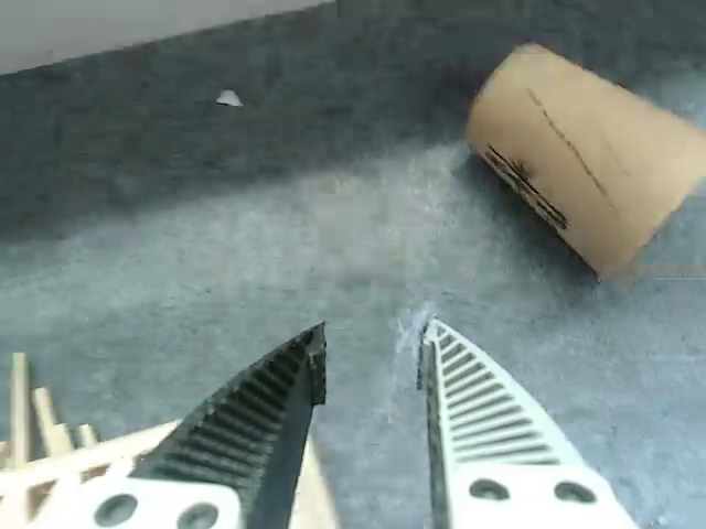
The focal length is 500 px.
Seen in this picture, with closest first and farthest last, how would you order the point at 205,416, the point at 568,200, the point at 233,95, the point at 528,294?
the point at 205,416
the point at 568,200
the point at 528,294
the point at 233,95

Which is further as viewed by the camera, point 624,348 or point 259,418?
point 624,348

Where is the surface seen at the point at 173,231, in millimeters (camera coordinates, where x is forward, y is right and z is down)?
(252, -90, -16)

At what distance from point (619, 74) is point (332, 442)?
250mm

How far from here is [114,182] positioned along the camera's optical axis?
25.9cm

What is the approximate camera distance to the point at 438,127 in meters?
0.270

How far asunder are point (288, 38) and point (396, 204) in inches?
4.62

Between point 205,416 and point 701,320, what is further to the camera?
point 701,320

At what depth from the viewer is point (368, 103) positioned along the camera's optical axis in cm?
27.4

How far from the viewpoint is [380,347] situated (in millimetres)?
238

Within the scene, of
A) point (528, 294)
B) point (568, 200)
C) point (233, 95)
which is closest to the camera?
point (568, 200)

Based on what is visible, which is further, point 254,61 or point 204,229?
point 254,61

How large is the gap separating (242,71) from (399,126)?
0.093 metres

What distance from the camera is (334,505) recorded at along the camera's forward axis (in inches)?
8.62

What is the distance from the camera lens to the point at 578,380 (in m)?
0.235

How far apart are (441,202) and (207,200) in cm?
12.1

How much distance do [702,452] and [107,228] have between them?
30.1 centimetres

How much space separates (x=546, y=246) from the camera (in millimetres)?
253

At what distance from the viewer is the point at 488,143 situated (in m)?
0.249

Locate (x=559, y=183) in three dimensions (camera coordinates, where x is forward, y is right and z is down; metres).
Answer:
(0.222, 0.092, -0.036)

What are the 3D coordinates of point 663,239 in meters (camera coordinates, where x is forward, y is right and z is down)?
(0.254, 0.158, -0.013)

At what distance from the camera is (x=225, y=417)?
0.315 feet

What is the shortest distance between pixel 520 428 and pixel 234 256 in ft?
0.606
